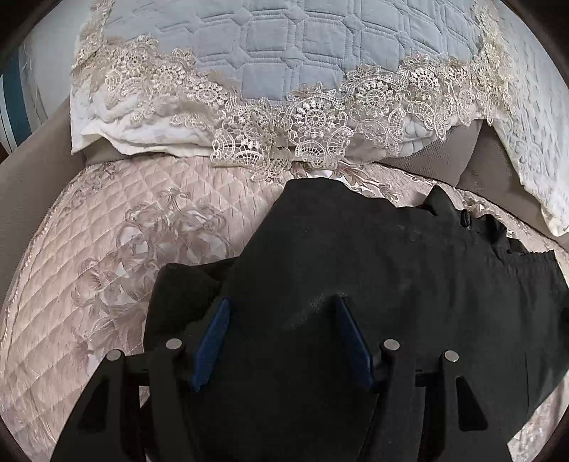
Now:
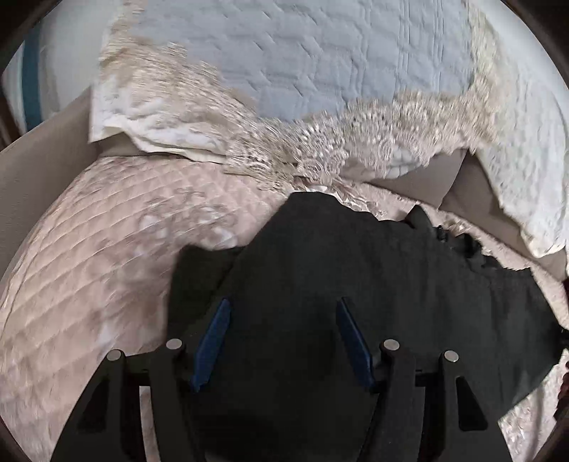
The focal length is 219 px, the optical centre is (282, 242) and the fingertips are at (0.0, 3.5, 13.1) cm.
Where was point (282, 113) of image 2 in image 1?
[270, 91]
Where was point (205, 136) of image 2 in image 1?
[186, 128]
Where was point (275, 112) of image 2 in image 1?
[261, 91]
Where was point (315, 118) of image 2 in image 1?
[310, 92]
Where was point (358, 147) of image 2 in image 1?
[364, 122]
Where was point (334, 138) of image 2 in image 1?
[335, 114]
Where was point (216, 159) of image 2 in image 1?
[203, 152]
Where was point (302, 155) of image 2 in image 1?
[299, 137]
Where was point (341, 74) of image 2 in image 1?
[334, 42]
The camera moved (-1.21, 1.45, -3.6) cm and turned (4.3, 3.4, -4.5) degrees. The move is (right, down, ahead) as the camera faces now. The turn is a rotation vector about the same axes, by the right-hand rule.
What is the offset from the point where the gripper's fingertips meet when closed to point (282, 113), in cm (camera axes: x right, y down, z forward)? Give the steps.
Match in image 1: (270, 91)
Lens distortion: too large to triangulate
Depth by eye ≈ 23.0 cm
Right of the camera ≈ 0.1 cm
Down from the camera ≈ -15.4 cm
Offset = (right, down, depth) − fingertips = (0.1, -15.4, 23.0) − (0.0, 3.5, 13.1) = (0.1, -18.9, 9.9) cm
Would the fingertips close on that exact spot? no
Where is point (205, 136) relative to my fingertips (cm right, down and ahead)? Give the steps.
Match in image 1: (186, 128)
Lens distortion: too large to triangulate
Depth by eye ≈ 25.0 cm
Right of the camera ≈ -10.0 cm
Down from the camera ≈ -13.9 cm
Offset = (right, down, depth) − fingertips = (-10.0, -13.9, 25.0) − (0.0, 3.5, 13.1) = (-10.0, -17.4, 11.9) cm
Would the fingertips close on that exact spot? no
